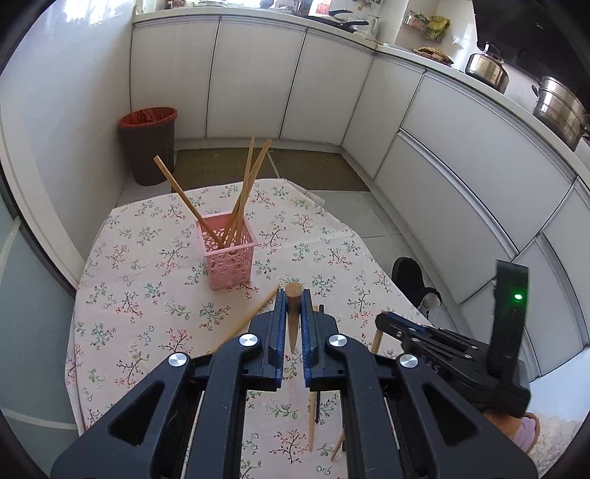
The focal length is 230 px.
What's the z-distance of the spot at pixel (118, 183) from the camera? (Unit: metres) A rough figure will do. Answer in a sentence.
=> The estimated depth of the spot at pixel (118, 183) from the camera is 0.73 m.
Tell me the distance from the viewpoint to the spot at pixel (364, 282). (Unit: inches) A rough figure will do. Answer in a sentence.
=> Looking through the camera, the spot at pixel (364, 282) is about 17 in away.
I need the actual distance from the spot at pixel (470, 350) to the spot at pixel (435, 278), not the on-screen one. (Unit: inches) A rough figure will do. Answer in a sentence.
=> The real-world distance between the spot at pixel (470, 350) and the spot at pixel (435, 278) is approximately 30 in.
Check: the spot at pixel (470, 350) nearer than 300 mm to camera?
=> yes
